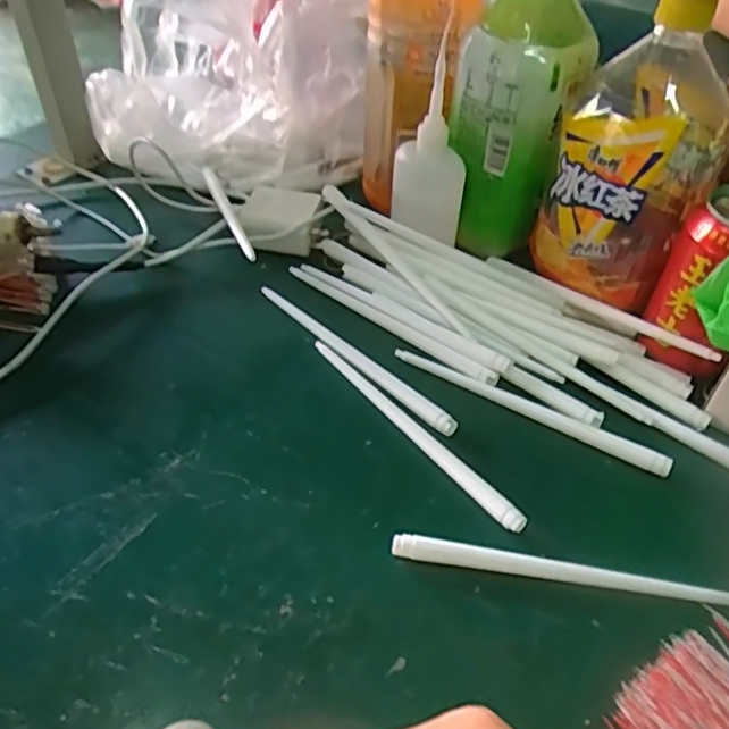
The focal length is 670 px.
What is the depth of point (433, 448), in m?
0.396
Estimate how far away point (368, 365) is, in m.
0.438
